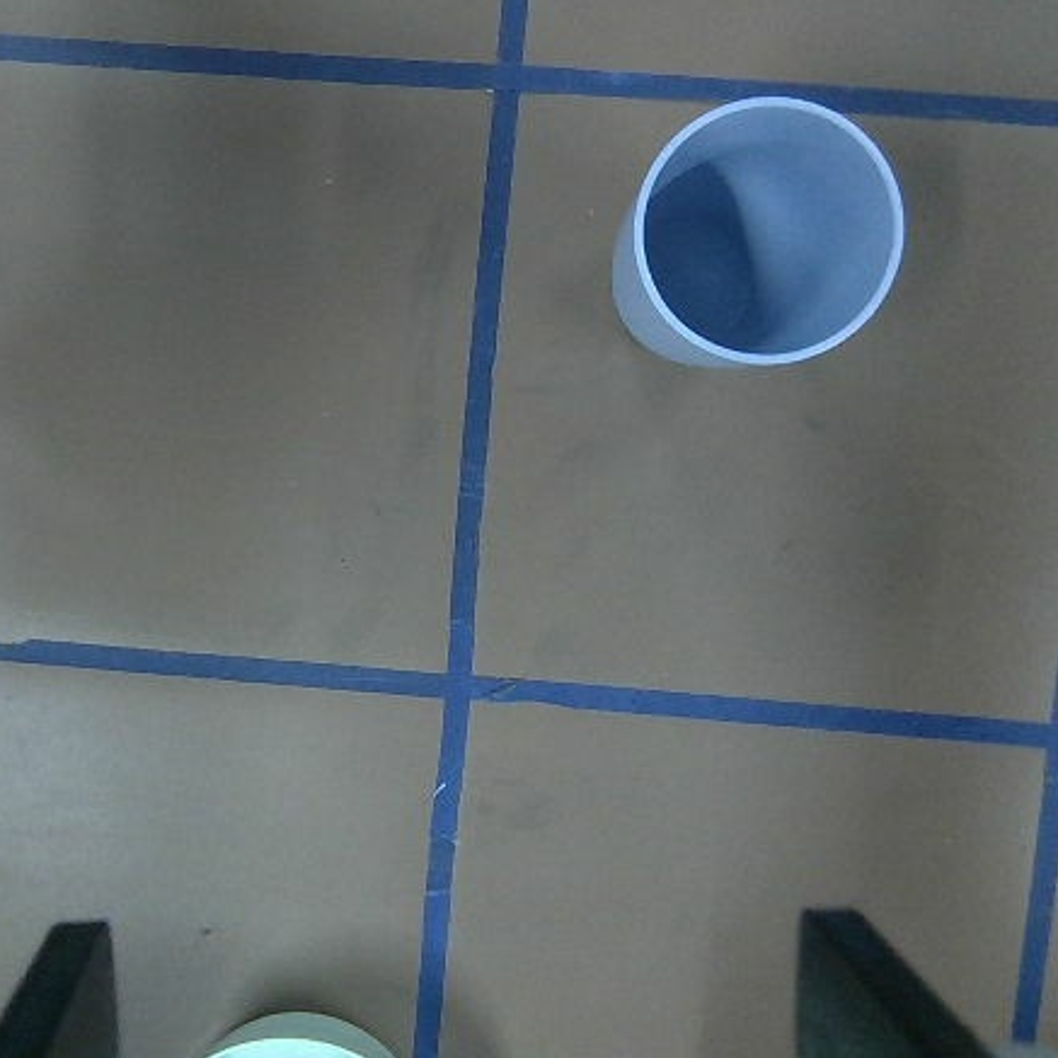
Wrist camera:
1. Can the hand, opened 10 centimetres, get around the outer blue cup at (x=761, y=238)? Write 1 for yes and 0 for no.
1
